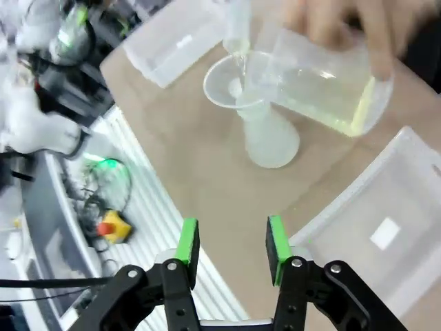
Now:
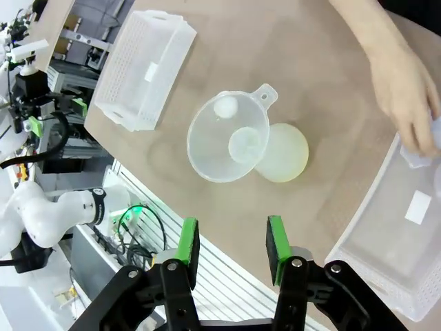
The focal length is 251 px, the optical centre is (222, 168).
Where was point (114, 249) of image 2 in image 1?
[75, 193]
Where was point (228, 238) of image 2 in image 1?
[192, 206]
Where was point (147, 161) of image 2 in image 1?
[146, 114]
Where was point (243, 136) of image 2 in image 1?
[251, 94]
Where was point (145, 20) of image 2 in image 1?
out of view
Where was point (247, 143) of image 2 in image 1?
[253, 99]
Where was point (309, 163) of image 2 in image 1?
[294, 160]
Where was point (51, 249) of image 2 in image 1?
[12, 182]
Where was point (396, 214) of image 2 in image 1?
[362, 233]
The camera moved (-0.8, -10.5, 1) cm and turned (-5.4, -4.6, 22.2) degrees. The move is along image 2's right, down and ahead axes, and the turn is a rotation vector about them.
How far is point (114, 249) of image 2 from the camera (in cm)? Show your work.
In image 1: (75, 193)
Lens distortion: too large to triangulate
Depth ≈ 88.3 cm
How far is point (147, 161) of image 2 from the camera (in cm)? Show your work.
In image 1: (146, 114)
Lens distortion: small
Corrected for the turn = (146, 114) rotated by (5.4, 4.6, -22.2) degrees = (147, 120)
Parallax in y = 120 − 161 = -41 px
Pixels from centre = 120 − 168 = -48 px
Depth = (focal length × move down − pixels from centre × move ahead) ÷ parallax = (251 × (-10.5) − (-48) × 1) ÷ (-41) = (-2635.5 − (-48)) ÷ (-41) = -2587.5 ÷ (-41) = 63.1 cm
